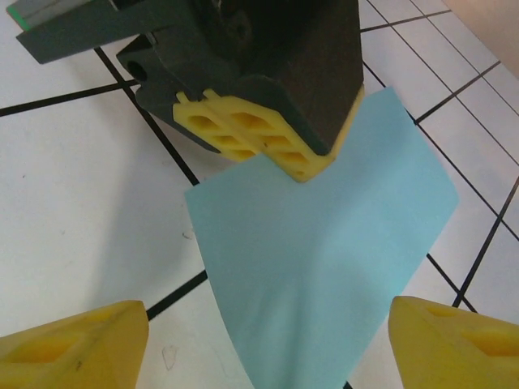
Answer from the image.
Operator question: is the paper at (324, 244) to the gripper's left in this view?
A) Yes B) No
-> B
Along the gripper's forward direction, how far do the fingertips have left to the paper at (324, 244)?
A) 5.8 cm B) 3.3 cm C) 10.0 cm D) 17.3 cm
-> A
